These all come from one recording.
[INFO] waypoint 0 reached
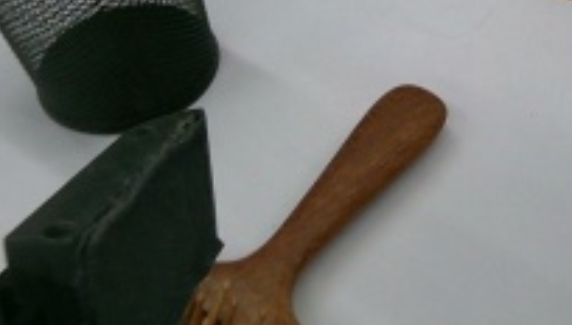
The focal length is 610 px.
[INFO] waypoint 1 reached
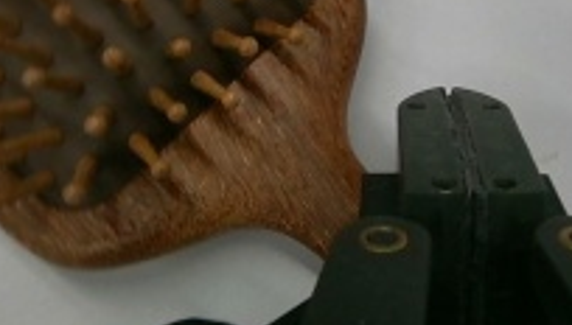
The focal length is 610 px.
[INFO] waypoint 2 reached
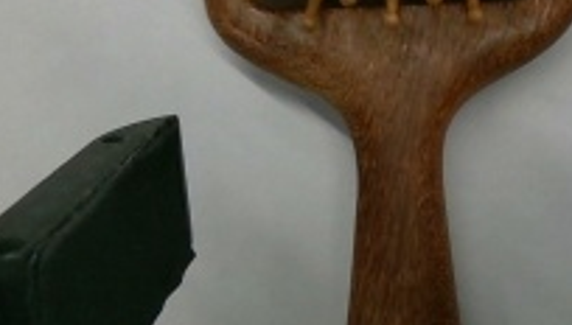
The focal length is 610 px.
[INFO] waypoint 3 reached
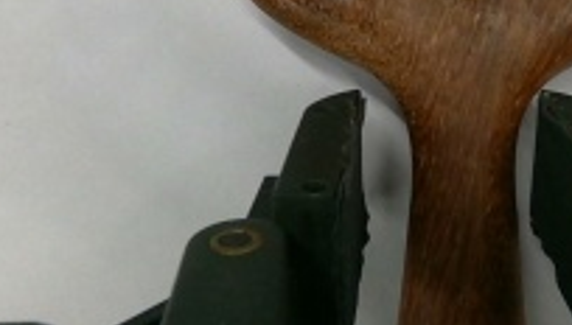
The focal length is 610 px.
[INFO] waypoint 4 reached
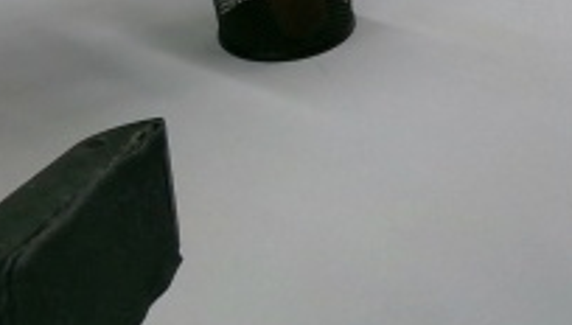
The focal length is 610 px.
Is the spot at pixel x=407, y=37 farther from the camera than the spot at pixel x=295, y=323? Yes.
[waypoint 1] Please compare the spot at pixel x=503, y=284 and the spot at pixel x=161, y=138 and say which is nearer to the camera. spot at pixel x=503, y=284
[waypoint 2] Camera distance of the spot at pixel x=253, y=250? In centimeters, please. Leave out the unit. 14
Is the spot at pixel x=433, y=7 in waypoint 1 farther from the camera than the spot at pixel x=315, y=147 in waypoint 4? No.
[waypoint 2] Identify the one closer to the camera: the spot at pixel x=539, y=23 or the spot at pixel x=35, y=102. spot at pixel x=539, y=23
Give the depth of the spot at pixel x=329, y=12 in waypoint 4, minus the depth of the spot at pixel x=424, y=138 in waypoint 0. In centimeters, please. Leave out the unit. 10
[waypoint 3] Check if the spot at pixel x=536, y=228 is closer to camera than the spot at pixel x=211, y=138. Yes.
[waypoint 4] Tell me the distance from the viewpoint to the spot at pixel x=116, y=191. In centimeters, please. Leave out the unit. 8
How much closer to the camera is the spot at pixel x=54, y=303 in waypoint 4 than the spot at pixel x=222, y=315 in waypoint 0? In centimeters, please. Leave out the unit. 13
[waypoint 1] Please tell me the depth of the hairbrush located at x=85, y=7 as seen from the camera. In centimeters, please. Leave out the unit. 11
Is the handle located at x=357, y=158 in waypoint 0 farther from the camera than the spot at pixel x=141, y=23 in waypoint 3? Yes.
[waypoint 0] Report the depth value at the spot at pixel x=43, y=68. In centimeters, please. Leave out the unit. 26
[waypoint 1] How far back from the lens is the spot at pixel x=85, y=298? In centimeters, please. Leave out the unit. 12
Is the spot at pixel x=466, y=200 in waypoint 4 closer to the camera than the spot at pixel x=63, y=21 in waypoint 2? No.
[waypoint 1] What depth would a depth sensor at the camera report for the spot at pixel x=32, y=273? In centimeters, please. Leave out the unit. 13
